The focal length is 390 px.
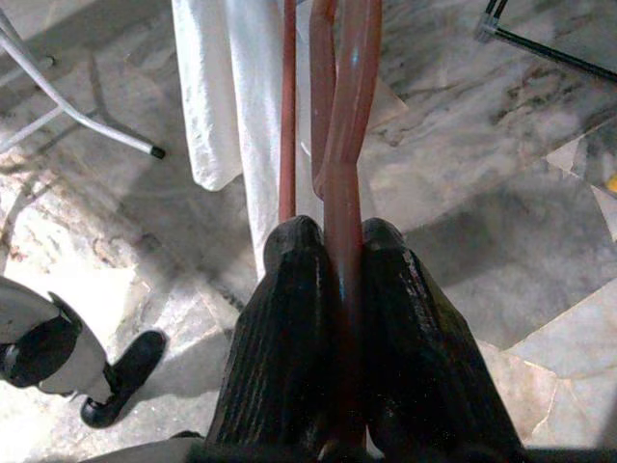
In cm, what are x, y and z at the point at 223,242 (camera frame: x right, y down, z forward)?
(-19.2, 3.1, 86.5)

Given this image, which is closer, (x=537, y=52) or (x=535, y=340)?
(x=535, y=340)

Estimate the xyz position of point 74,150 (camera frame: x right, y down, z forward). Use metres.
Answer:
(-0.611, -0.202, 1.013)

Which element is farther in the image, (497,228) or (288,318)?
(497,228)

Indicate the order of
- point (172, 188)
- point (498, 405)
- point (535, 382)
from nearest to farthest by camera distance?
point (498, 405) → point (535, 382) → point (172, 188)

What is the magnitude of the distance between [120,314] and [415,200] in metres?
0.677

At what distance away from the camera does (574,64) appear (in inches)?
40.88

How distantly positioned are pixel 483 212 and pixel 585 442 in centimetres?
45.5

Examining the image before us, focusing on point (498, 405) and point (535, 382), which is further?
point (535, 382)

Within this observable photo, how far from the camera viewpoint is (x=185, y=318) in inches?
30.96

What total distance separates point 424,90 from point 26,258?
1.055 metres

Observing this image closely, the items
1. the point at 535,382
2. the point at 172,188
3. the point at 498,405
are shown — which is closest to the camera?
the point at 498,405

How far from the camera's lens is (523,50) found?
1115 millimetres

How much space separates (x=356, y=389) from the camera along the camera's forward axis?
0.067 metres

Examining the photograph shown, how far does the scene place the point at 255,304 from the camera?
0.066 metres

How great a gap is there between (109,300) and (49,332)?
41.0 cm

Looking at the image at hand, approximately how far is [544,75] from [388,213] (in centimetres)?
62.5

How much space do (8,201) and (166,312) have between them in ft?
1.719

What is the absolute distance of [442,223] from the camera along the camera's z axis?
867mm

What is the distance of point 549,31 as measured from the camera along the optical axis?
1.156m

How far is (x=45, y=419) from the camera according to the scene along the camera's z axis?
0.709 metres

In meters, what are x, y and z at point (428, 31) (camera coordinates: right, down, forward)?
(0.356, -0.594, 1.178)

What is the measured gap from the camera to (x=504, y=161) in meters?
0.936
